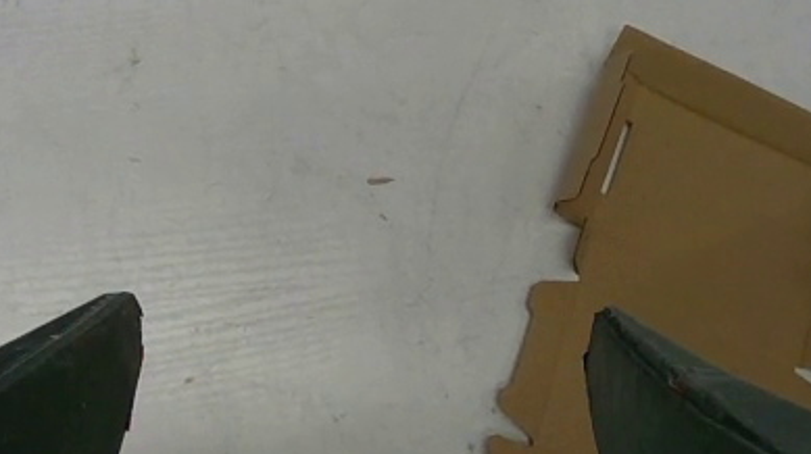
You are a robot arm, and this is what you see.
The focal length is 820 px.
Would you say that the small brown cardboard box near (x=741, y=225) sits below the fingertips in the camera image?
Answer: no
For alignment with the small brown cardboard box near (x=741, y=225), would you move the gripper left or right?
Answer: right
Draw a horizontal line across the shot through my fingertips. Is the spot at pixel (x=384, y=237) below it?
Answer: no
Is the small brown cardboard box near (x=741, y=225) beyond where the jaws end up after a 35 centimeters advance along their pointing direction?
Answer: no
